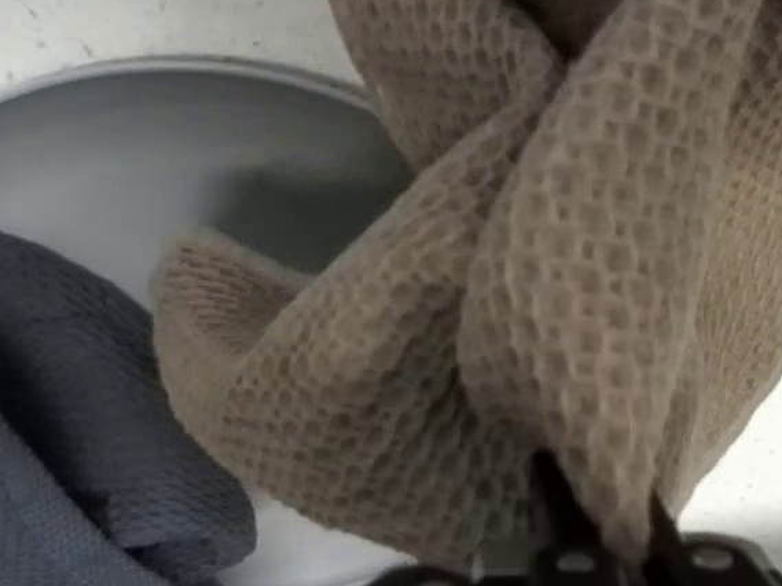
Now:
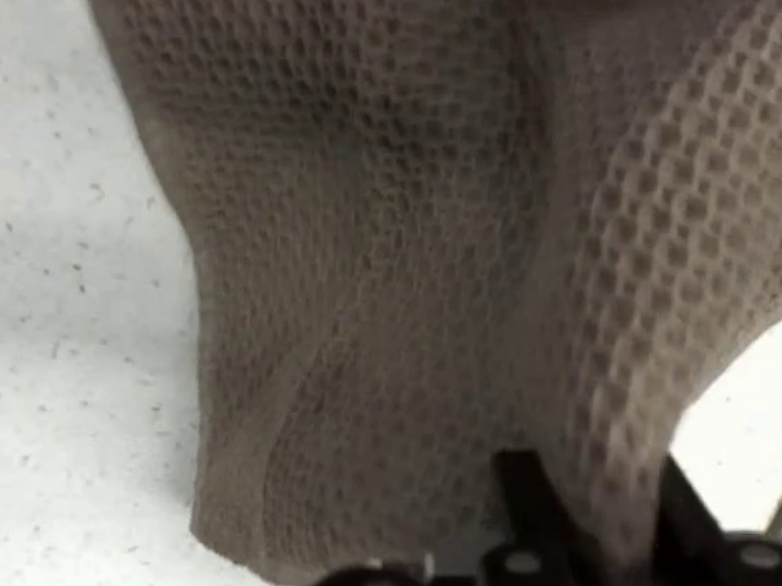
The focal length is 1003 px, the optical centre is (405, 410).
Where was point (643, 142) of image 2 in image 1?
moved
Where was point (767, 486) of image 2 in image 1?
out of view
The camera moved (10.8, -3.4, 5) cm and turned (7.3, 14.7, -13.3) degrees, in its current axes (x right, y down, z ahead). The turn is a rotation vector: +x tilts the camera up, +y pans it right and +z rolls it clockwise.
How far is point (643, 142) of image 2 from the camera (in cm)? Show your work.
Same point in image 1: it moved, so can't triangulate
Depth by eye: about 14.3 cm
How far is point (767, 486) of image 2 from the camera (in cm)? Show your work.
Same point in image 1: out of view, so can't triangulate
Depth by eye: about 36.0 cm
